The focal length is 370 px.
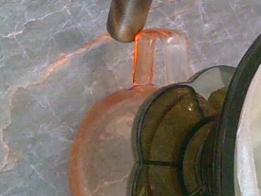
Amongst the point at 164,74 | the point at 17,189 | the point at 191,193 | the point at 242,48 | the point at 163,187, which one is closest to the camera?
the point at 191,193

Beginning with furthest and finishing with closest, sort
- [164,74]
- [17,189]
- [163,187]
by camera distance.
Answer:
1. [164,74]
2. [17,189]
3. [163,187]

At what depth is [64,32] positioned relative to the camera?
248 millimetres

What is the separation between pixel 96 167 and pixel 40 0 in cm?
11.2

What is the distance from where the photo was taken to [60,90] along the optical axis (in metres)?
0.242

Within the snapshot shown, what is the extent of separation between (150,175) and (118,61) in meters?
0.117

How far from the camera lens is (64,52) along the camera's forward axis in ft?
0.808

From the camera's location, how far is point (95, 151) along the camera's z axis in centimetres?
24.0

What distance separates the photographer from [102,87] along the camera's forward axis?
253mm

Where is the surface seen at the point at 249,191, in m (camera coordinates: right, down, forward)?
(0.028, 0.022, 0.085)

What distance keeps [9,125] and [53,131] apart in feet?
0.082

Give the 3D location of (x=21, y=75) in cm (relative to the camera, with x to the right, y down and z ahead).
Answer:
(-6.5, -1.4, 23.5)

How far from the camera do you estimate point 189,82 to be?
0.566ft

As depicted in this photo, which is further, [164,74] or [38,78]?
[164,74]

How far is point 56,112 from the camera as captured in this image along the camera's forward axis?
239mm

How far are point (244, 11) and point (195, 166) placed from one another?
197 millimetres

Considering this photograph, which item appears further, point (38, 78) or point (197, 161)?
point (38, 78)

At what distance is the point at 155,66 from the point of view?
0.270m

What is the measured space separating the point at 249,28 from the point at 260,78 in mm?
241

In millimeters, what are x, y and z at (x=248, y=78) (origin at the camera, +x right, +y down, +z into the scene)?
(30, -5, 92)

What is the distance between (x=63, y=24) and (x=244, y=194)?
19.1 centimetres

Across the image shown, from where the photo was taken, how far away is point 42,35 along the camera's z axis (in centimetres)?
24.3

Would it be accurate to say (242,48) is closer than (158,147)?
No
